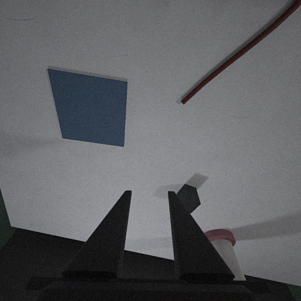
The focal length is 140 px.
What's the camera depth reading for the tile near (90, 107), in cm? Return JSON.
Answer: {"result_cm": 21.5}
The point at (101, 19) to the tile near (90, 107), how far, in cm? Return JSON.
Answer: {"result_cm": 10.4}
Which is further off, the block near (189, 197) or the point at (70, 23)? Return JSON.
Answer: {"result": "block near (189, 197)"}
how far away is the point at (70, 166) from the camera in this shot
In cm, please. Return JSON.
Answer: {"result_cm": 28.6}
I'd like to know which is nearer the camera: the point at (115, 20) or the point at (152, 258). Return JSON.
Answer: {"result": "point at (115, 20)"}
Estimate the real-world distance between the block near (189, 197) and the point at (70, 23). In cm, please. Return JSON.
Answer: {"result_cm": 30.7}
